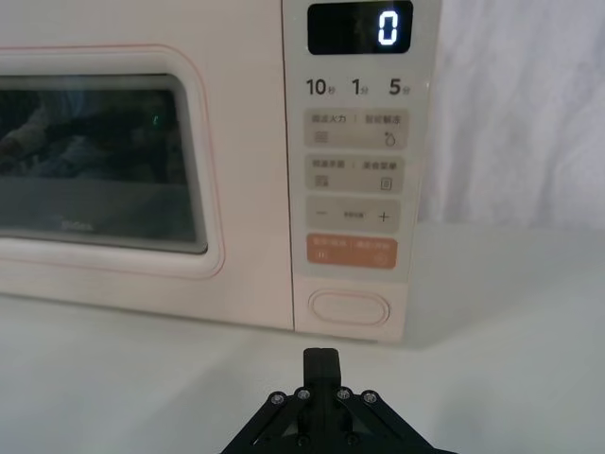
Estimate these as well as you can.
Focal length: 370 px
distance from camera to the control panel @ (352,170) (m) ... 0.222
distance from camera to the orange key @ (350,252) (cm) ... 24.6
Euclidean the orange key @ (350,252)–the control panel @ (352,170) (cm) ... 5.5
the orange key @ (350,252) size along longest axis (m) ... 0.059
